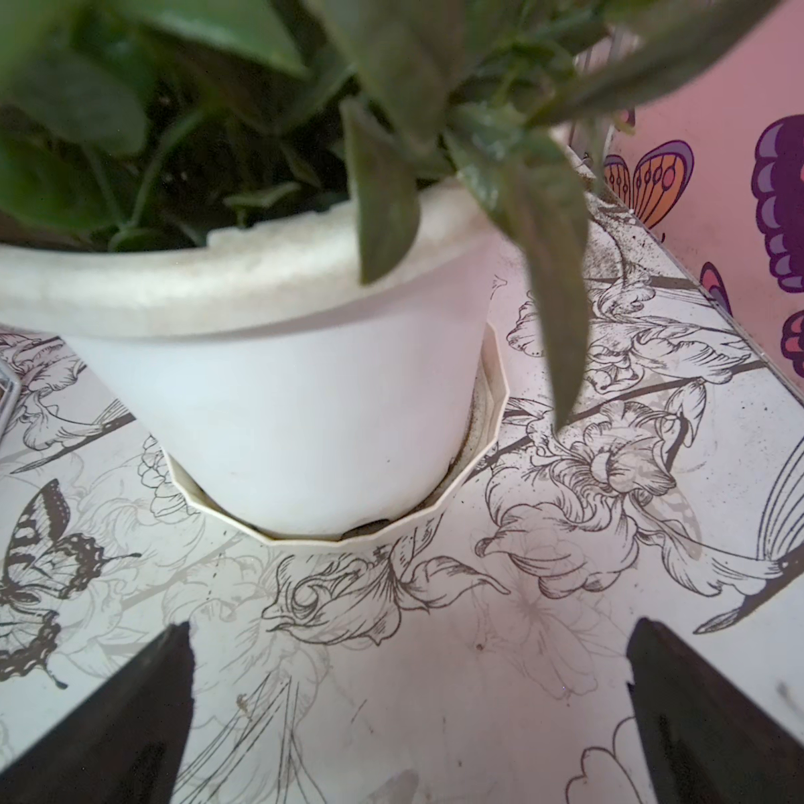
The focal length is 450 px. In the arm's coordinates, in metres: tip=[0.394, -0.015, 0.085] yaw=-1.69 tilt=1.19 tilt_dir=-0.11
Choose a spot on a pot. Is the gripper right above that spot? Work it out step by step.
Pot: at (280, 389)
Going straight down, the gripper lands at: (417, 716)
Gap right in the image ≈ -0.029 m
Gap up in the image ≈ 0.041 m
Image right, in the arm's axes = (cos(yaw), sin(yaw)) = (cos(-1.69), sin(-1.69)) = (-0.119, -0.993)
Image up, in the arm's axes = (-sin(yaw), cos(yaw)) = (0.993, -0.119)
Move = gap right · image right + gap up · image up = -0.029 · (-0.119, -0.993) + 0.041 · (0.993, -0.119) = (0.044, 0.024) m
Target = tip + move = (0.394, -0.015) + (0.044, 0.024) = (0.438, 0.009) m
Distance to move = √(0.044² + 0.024²) = 0.050 m
Lined up (within 0.02 m)? 0.050 ≥ 0.02, so no
